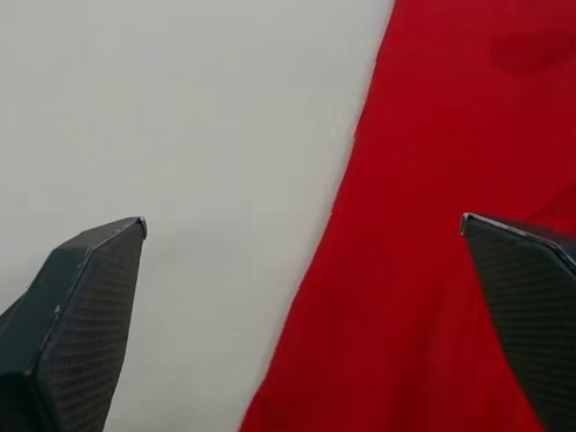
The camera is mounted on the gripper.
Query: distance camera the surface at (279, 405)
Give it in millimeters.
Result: 118 millimeters.
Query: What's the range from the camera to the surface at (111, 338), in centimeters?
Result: 7.6 centimeters.
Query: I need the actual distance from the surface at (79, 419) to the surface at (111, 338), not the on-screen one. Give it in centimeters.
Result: 1.5 centimeters.
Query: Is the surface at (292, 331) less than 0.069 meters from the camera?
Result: No.
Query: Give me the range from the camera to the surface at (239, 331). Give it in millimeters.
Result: 128 millimeters.
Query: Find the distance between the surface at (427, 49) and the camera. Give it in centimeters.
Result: 22.1 centimeters.
